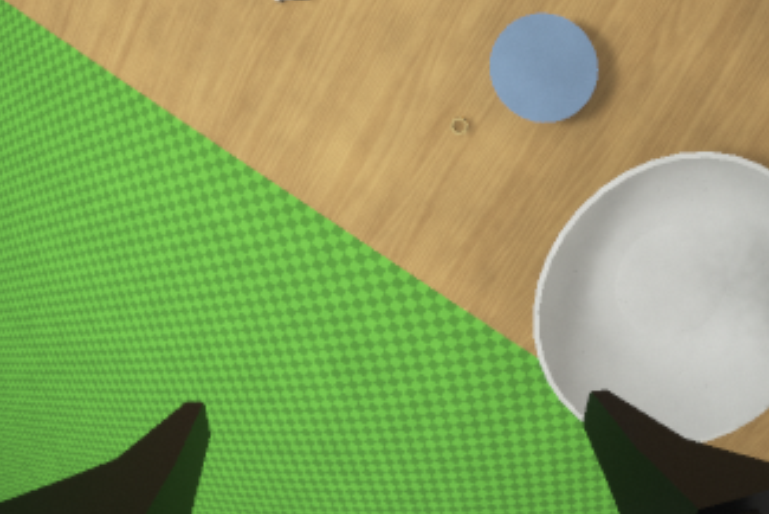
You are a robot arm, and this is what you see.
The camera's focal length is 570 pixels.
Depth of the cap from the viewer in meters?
0.278 metres.
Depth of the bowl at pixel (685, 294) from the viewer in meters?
0.298 metres.
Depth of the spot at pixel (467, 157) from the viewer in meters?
0.324 metres.
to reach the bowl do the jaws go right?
Yep.
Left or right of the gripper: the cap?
Right.
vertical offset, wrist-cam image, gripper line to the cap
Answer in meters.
0.061 metres up.
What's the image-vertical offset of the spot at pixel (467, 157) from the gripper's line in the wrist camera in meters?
0.005 metres up.
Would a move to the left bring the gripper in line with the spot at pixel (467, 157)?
Nope.
